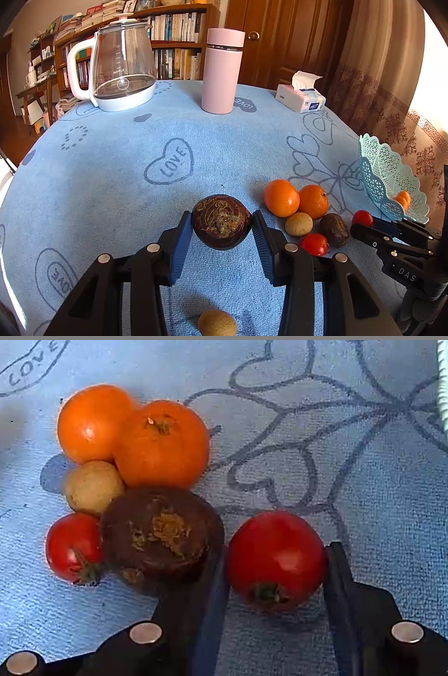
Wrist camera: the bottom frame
I'd like to know the width of the red tomato at column 275, row 560. 2.8 cm
How far does the small tomato at column 72, row 549 lie from the point of view of this shot? 13.3 cm
